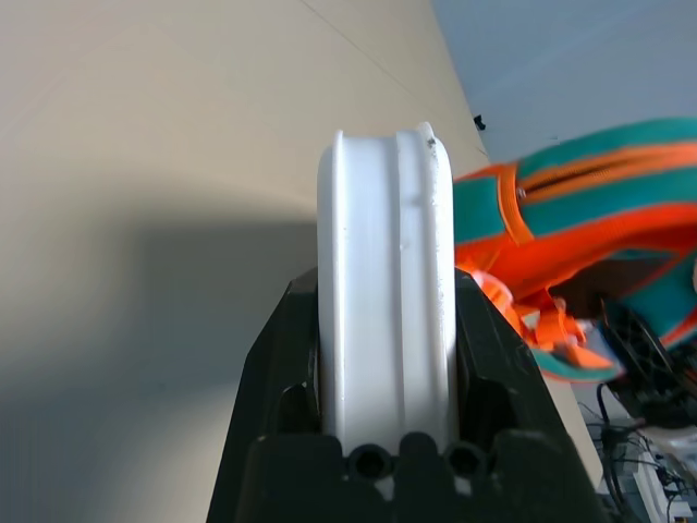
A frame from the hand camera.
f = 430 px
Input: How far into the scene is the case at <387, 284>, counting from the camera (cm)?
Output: about 8.7 centimetres
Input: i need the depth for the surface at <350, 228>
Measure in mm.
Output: about 89 millimetres
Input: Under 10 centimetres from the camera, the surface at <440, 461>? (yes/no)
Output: yes
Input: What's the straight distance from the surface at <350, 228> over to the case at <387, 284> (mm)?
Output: about 14 millimetres
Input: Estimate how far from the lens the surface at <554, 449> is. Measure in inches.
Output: about 2.5 inches
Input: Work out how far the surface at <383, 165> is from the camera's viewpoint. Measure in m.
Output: about 0.093 metres
